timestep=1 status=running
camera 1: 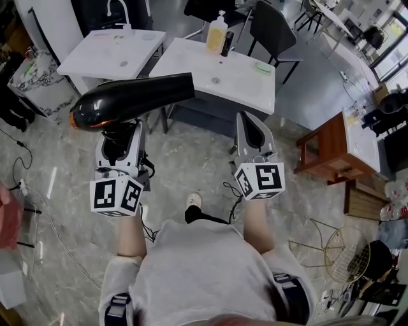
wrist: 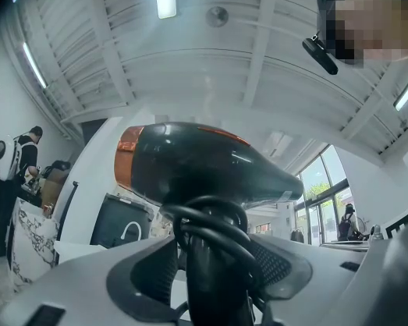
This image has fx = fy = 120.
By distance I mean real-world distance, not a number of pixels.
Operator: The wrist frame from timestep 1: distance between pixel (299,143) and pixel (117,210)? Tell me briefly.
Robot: Estimated: 6.47 metres.
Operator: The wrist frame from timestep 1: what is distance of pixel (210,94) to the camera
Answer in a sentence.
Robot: It's roughly 1.60 metres from the lens.
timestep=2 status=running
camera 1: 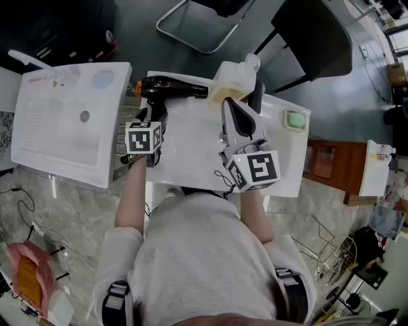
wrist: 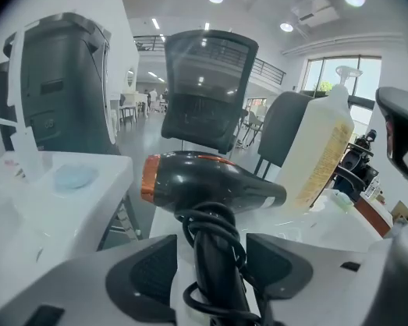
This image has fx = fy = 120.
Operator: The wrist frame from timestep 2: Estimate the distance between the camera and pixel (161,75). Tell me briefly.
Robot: Approximately 4.52 metres.
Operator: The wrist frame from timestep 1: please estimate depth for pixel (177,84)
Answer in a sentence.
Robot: It's about 1.56 metres away.
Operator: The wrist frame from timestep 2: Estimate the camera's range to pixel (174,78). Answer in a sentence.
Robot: The camera is 0.61 metres from pixel (174,78).
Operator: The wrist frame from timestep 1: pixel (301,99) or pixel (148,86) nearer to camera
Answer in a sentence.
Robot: Pretty sure it's pixel (301,99).
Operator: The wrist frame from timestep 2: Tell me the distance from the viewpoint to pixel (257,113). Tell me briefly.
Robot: 6.03 metres.
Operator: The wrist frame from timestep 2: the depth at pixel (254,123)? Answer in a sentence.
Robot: That's 2.52 metres.
